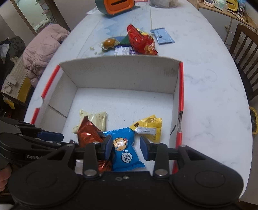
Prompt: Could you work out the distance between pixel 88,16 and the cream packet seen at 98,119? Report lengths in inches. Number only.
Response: 31.8

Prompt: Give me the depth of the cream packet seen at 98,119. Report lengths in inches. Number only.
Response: 10.0

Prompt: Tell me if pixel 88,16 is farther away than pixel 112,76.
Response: yes

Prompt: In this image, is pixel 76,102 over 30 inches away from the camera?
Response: no

